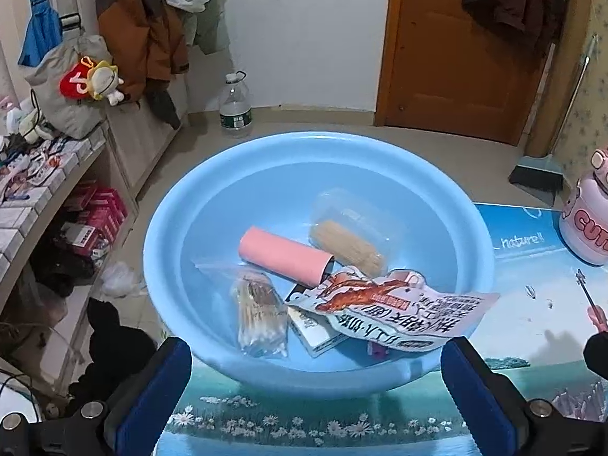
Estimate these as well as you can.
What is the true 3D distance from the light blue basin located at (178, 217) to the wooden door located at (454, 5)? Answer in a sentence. The distance from the light blue basin to the wooden door is 155.9 centimeters.
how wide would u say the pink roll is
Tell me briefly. The width of the pink roll is 3.2 centimeters.
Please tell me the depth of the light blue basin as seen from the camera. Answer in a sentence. From where the picture was taken, the light blue basin is about 24.2 centimeters away.
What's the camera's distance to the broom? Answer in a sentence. From the look of it, the broom is 124.8 centimeters from the camera.
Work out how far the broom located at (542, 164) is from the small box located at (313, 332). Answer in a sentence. A string stretched from the broom to the small box would measure 155.1 centimeters.
